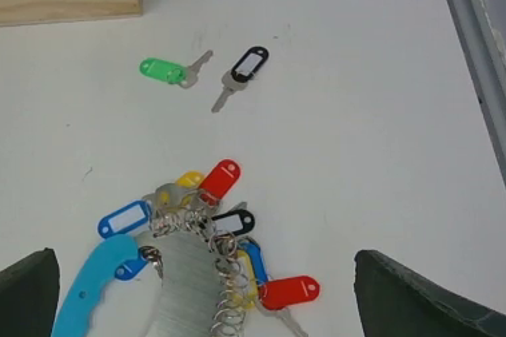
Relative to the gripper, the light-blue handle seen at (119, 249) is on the left.
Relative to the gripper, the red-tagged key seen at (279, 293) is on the right.
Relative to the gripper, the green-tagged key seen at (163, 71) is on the left.
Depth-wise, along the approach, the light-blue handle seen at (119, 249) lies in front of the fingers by 16 cm.
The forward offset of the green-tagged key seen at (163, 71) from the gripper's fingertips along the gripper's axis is 34 cm.
